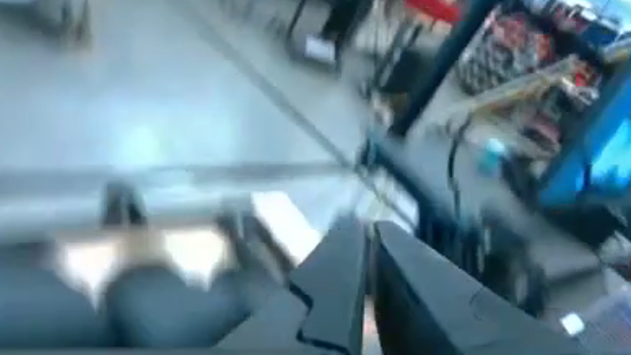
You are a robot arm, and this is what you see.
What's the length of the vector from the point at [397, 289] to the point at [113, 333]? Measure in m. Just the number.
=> 0.423
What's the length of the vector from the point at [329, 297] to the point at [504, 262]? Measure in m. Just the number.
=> 0.587
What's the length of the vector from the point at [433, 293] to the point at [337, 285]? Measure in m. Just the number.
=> 0.013
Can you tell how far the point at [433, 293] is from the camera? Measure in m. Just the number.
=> 0.072
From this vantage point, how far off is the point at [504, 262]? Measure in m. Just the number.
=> 0.609
